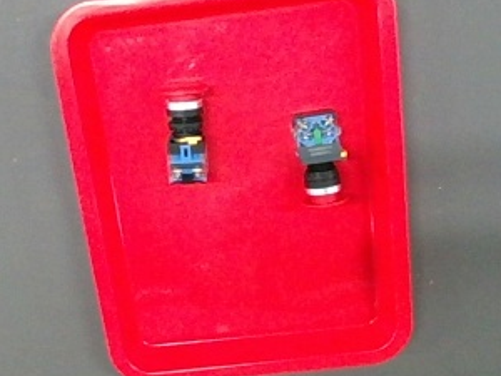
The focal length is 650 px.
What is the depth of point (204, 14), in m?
0.513
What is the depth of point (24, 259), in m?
0.577
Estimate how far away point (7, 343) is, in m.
0.599
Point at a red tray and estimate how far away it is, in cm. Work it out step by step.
Location: (231, 278)
Opposite edges: (80, 202), (403, 158)
Apparent span = √((403 - 80)² + (202 - 158)²) = 326 px
True span ≈ 26.7 cm
Distance = focal length · true span / apparent span = 650 · 26.7 / 326 = 53.2 cm
